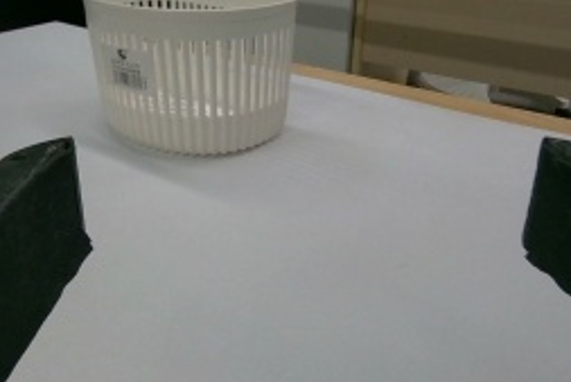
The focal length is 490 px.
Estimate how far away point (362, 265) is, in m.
0.235
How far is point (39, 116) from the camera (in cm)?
39.7
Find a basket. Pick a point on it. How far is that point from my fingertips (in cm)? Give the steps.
Where the fingertips would meet: pixel (297, 155), depth ≈ 11.2 cm
Basket: pixel (190, 37), depth ≈ 29.6 cm
Ahead = object depth - fingertip depth = 29.6 - 11.2 = 18.4 cm
Right of the fingertips ≈ -5.0 cm
Down from the fingertips ≈ -6.0 cm
Distance = sqrt(ahead^2 + right^2 + down^2) = sqrt(18.4^2 + (-5.0)^2 + (-6.0)^2) = 20.0 cm
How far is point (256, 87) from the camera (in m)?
0.327
